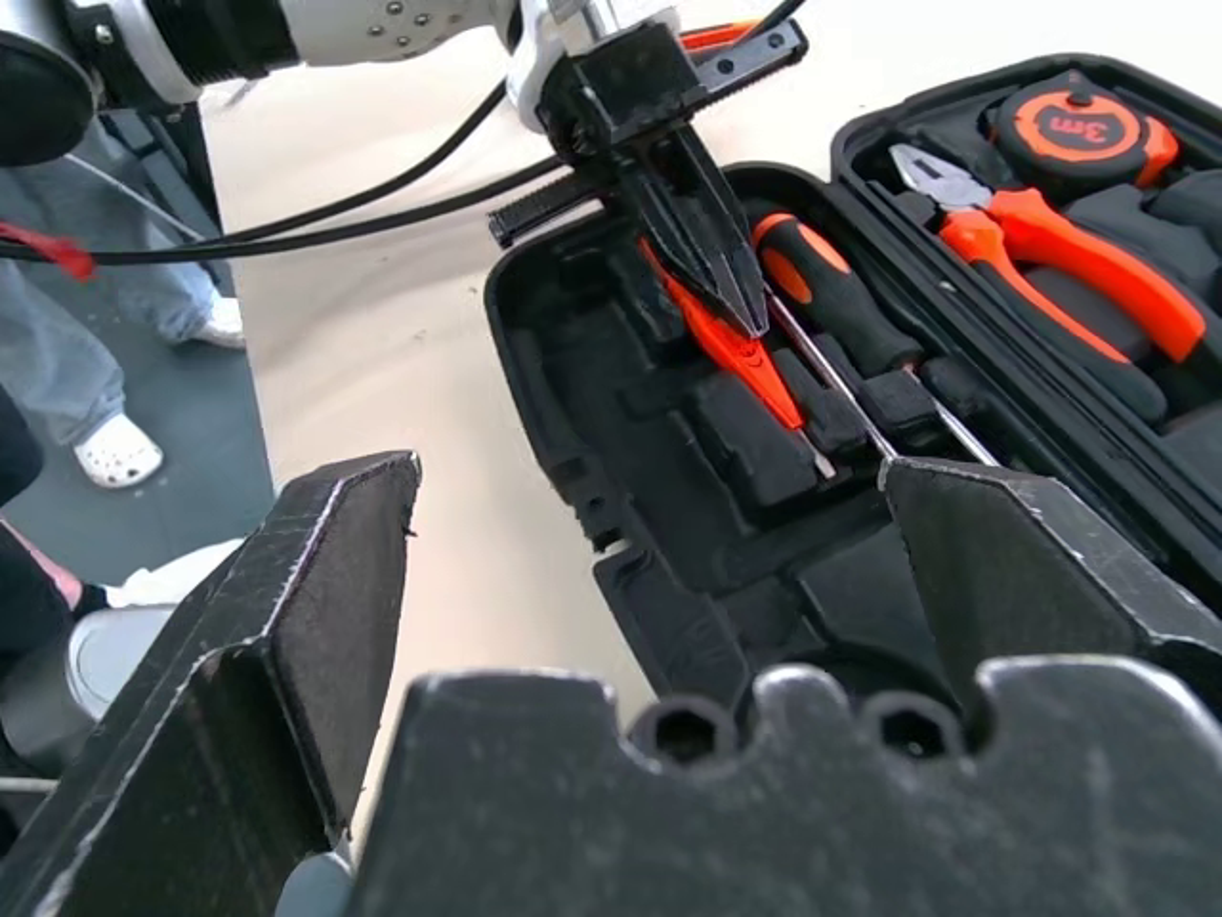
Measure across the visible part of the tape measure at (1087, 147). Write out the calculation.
Physical size: about 6.2 cm
Edge pixels: (1009, 99), (1147, 184)
Size in pixels = sqrt((1147 - 1009)^2 + (184 - 99)^2) = 162 px
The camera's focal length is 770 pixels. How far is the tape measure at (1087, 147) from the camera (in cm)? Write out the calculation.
Depth = focal length * physical size / size in pixels = 770 * 6.2 / 162 = 29.5 cm
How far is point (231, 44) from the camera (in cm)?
26.7
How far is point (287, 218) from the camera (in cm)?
35.5
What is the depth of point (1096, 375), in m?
0.226
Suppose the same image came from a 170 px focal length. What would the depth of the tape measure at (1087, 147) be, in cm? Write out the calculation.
Depth = focal length * physical size / size in pixels = 170 * 6.2 / 162 = 6.5 cm
